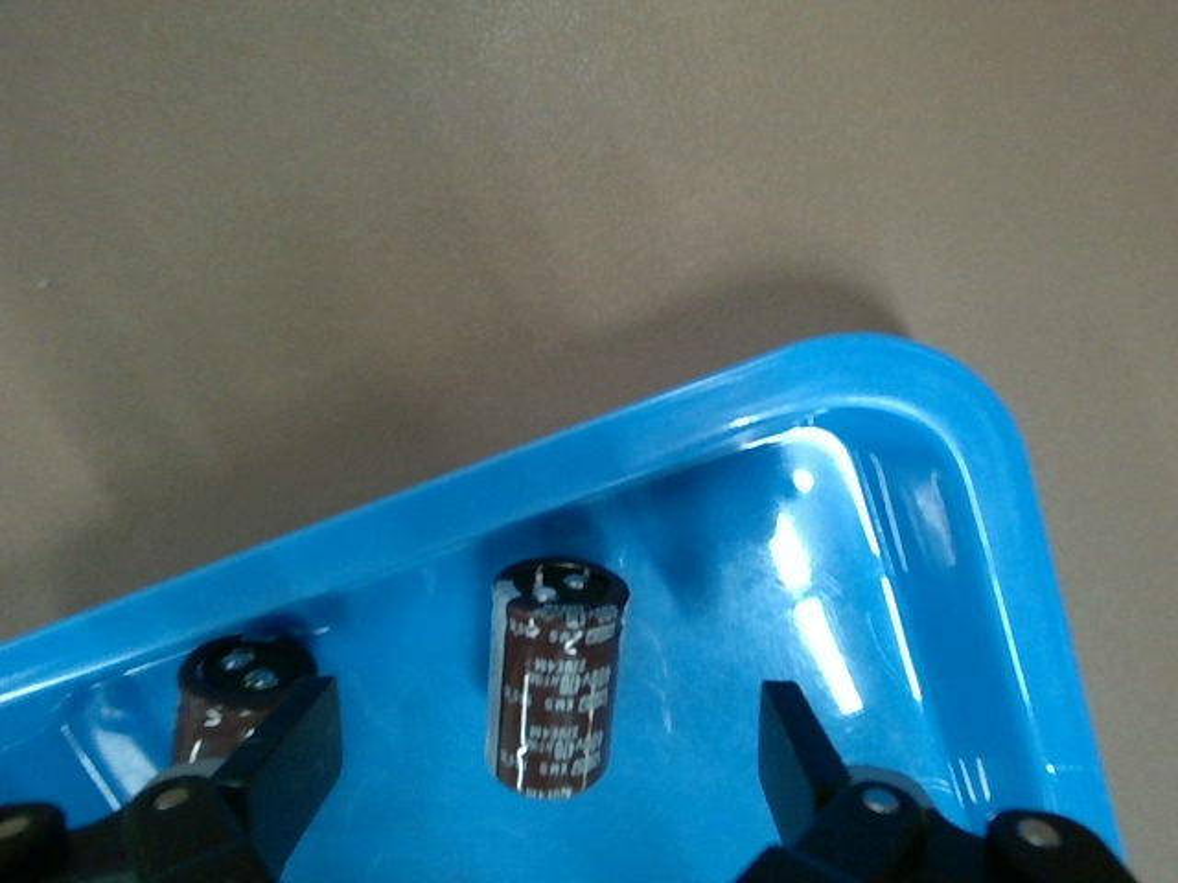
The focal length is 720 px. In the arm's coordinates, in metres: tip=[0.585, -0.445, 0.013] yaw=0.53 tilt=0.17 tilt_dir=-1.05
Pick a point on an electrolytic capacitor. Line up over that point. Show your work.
Electrolytic capacitor: at (554, 672)
Where the gripper would land: (550, 719)
Offset right in the image ≈ 0.003 m
Offset up in the image ≈ 0.020 m
Image right, in the arm's axes = (cos(yaw), sin(yaw)) = (cos(0.53), sin(0.53)) = (0.863, 0.506)
Image up, in the arm's axes = (-sin(yaw), cos(yaw)) = (-0.506, 0.863)
Move = offset right × image right + offset up × image up = 0.003 × (0.863, 0.506) + 0.020 × (-0.506, 0.863) = (-0.008, 0.019) m
New position = tip + move = (0.585, -0.445) + (-0.008, 0.019) = (0.577, -0.426) m
Distance to move = √((-0.008)² + 0.019²) = 0.021 m
Lined up to begin with (within 0.02 m)? 0.021 ≥ 0.02, so no
